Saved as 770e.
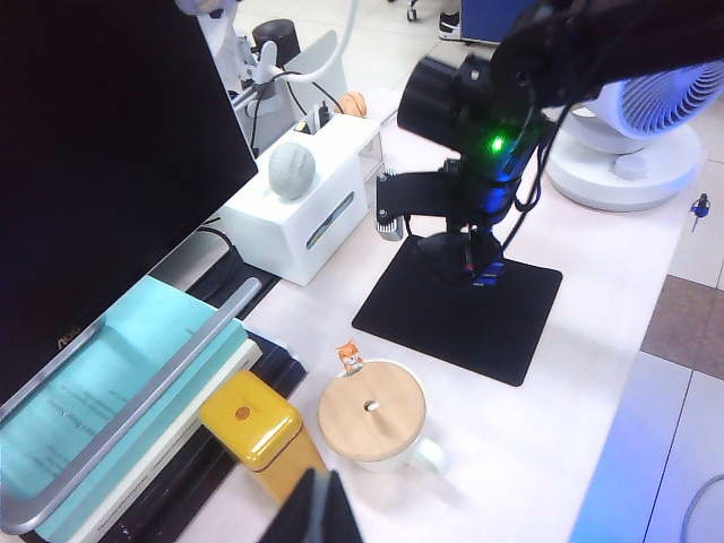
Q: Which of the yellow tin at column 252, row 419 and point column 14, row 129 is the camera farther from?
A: The yellow tin at column 252, row 419 is the farther one.
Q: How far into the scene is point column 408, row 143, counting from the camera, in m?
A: About 0.912 m.
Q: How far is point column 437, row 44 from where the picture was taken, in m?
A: Roughly 2.806 m from the viewpoint.
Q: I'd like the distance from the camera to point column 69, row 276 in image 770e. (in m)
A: It's 0.444 m away.
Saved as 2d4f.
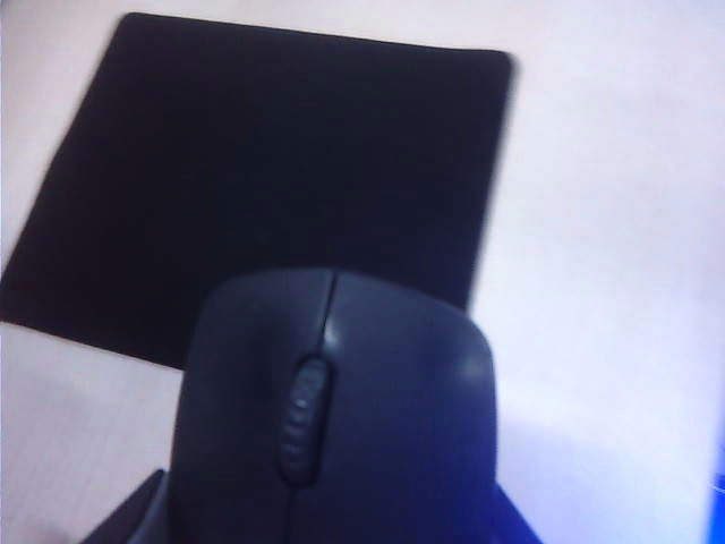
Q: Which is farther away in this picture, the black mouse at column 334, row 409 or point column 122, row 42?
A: Point column 122, row 42, it's more distant.
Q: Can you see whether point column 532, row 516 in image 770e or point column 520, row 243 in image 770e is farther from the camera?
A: It's point column 520, row 243 in image 770e.
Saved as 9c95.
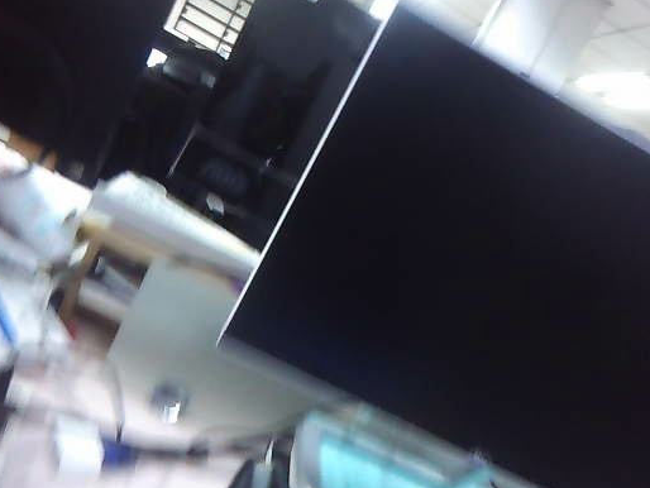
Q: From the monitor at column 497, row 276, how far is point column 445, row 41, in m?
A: That's roughly 0.197 m.
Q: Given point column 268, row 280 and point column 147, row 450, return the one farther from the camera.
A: Point column 147, row 450 is further.
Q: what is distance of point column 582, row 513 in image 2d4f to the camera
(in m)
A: That's 0.182 m.
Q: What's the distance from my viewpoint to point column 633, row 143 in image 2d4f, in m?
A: The depth is 0.220 m.
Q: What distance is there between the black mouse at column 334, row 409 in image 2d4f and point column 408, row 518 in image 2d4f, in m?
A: Straight line: 0.018 m.
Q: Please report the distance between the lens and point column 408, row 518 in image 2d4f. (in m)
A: 0.071 m, roughly.
